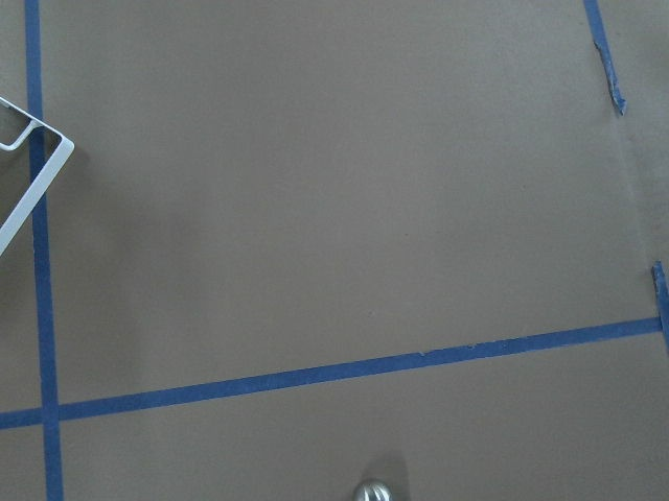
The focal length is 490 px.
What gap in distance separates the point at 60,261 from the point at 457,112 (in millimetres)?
284

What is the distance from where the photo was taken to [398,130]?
335mm

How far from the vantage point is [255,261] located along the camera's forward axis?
0.318 m

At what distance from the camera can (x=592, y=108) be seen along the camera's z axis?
0.343 meters

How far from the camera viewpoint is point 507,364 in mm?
313

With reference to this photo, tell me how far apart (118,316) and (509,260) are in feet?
0.842

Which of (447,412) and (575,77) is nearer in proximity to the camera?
(447,412)

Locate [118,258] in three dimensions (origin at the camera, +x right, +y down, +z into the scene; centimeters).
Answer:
(-14.0, 0.3, 31.5)

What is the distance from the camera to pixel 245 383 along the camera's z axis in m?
0.306

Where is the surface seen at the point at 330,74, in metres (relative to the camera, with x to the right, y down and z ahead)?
(-0.003, -0.125, 0.340)

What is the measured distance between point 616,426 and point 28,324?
1.243ft

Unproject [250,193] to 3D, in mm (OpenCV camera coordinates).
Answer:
(-57, -40, 325)

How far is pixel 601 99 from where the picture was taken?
34.4 cm

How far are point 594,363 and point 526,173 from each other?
13.3 cm

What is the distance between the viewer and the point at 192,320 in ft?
1.019

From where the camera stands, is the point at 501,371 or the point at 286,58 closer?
the point at 501,371

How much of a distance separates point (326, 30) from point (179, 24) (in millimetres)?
104

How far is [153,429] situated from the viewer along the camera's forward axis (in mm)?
300

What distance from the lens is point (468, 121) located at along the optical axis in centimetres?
33.8

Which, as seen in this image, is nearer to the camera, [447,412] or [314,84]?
[447,412]

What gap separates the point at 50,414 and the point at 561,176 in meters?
0.366
